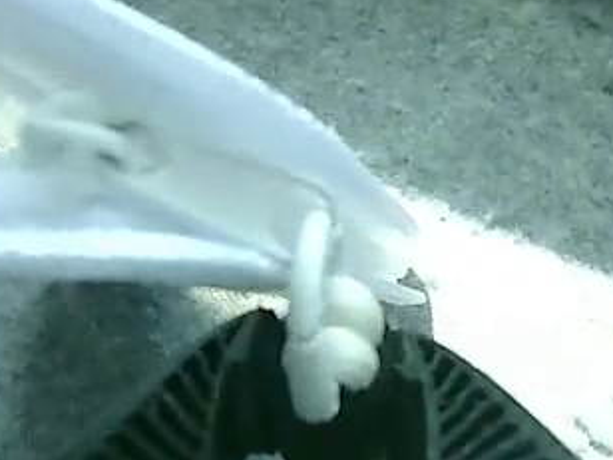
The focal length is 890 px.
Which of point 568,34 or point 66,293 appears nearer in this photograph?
point 66,293

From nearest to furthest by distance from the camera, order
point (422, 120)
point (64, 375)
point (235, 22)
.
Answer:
point (64, 375) → point (422, 120) → point (235, 22)

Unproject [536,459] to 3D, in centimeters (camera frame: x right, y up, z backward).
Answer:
(2.5, -2.5, -9.8)

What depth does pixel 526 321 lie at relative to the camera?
26.9 centimetres

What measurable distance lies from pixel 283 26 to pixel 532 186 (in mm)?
118

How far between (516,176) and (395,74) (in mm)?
62

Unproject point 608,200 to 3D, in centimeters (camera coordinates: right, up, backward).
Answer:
(9.9, 1.0, -28.8)

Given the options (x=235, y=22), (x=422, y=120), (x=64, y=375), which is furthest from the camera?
(x=235, y=22)

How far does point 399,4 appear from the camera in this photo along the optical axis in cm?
34.6

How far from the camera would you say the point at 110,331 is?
28.3 centimetres

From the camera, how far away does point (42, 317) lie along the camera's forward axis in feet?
0.947

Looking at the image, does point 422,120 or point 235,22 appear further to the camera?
point 235,22

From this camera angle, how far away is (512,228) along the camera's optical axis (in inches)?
11.30

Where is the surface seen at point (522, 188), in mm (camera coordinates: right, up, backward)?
(72, 14, -294)

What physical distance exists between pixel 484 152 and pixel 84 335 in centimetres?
14.3

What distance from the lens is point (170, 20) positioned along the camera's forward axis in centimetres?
35.4

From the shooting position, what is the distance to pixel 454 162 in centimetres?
30.3

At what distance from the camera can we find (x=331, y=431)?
12.1cm

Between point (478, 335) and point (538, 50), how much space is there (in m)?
0.119

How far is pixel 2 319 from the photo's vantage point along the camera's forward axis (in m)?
0.290

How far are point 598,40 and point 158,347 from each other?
19.2cm
